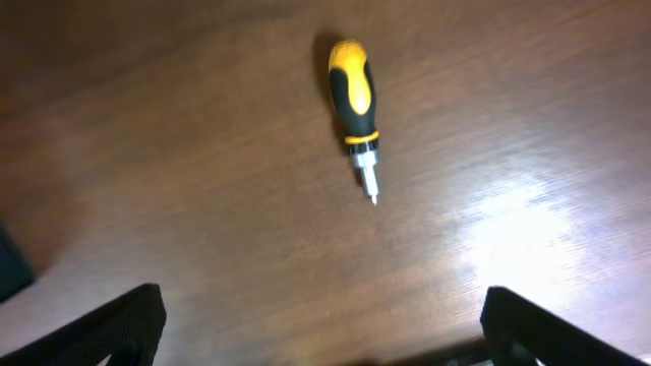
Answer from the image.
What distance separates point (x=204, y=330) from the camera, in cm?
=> 30.9 cm
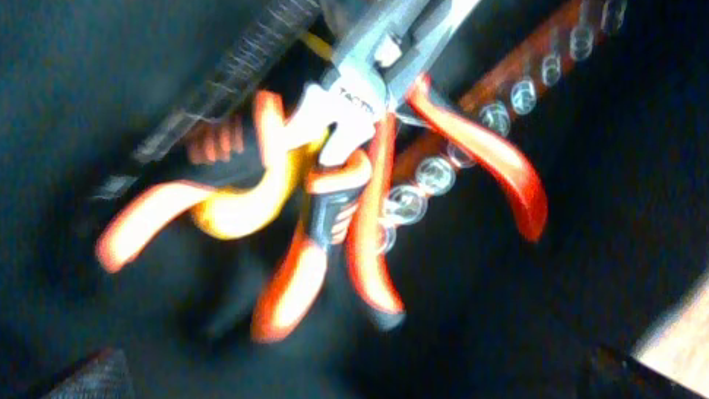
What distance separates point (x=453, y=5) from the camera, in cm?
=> 11.6 cm
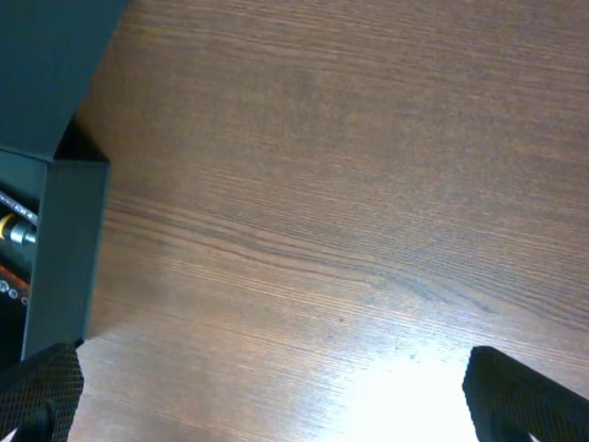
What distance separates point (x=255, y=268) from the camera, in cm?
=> 35.8 cm
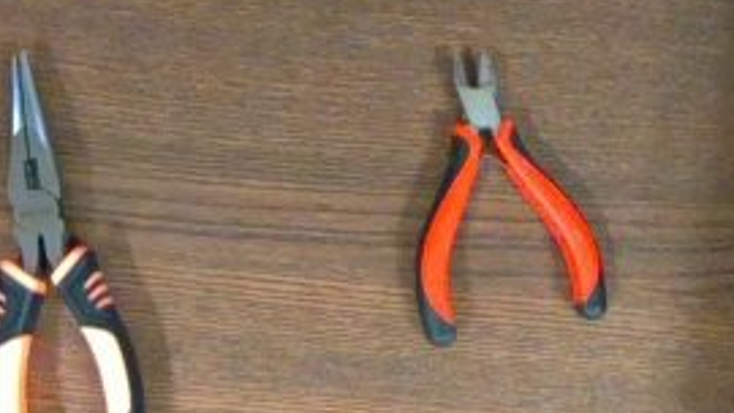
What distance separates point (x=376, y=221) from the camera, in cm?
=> 33.7 cm
